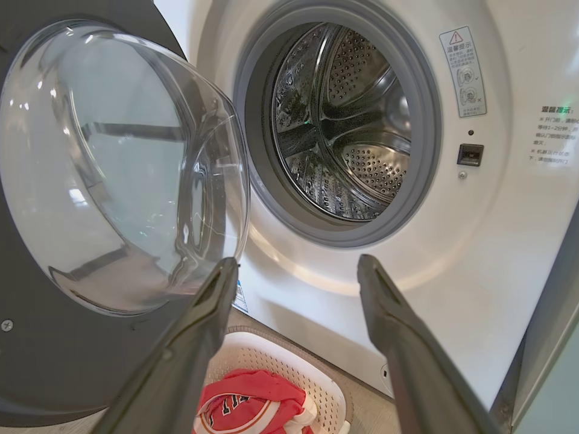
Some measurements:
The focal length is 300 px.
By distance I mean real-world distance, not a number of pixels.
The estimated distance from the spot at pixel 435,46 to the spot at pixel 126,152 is 32 cm.
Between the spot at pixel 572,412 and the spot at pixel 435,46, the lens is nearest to the spot at pixel 435,46.
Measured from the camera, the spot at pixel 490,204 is 30 cm away.
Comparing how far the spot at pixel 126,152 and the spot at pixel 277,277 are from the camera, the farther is the spot at pixel 277,277.
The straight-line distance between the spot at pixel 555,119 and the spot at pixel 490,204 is 10 cm.
